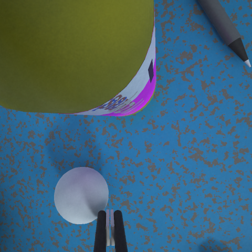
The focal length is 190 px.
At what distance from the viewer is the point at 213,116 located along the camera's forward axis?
0.143 meters

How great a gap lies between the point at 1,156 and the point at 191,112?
17.3 centimetres

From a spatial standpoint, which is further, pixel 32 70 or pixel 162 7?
pixel 162 7

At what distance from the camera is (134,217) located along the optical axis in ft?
0.508

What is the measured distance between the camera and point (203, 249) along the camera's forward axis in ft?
0.485

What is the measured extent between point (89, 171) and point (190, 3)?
0.140 m

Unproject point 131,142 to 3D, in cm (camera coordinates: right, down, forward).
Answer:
(0.4, 1.4, 15.3)

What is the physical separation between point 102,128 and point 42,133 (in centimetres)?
5.6

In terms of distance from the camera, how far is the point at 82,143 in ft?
0.523

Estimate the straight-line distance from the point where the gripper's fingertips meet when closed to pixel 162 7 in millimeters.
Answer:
155

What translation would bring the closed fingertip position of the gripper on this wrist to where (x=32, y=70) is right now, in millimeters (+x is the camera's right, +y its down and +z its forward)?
(-4, -70, -99)

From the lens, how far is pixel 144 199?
0.153 metres

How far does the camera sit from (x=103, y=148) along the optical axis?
157 mm

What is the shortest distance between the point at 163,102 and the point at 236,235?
0.108 meters

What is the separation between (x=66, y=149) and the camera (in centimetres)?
16.2

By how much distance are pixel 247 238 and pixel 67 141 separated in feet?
0.497

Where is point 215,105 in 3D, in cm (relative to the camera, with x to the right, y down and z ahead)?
(6.3, -1.5, 14.2)

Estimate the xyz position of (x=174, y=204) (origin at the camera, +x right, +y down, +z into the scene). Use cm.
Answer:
(3.7, 6.0, 15.0)

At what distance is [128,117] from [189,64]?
0.059 meters

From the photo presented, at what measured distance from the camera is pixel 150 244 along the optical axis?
0.504 ft

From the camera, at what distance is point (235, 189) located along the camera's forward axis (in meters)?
0.143
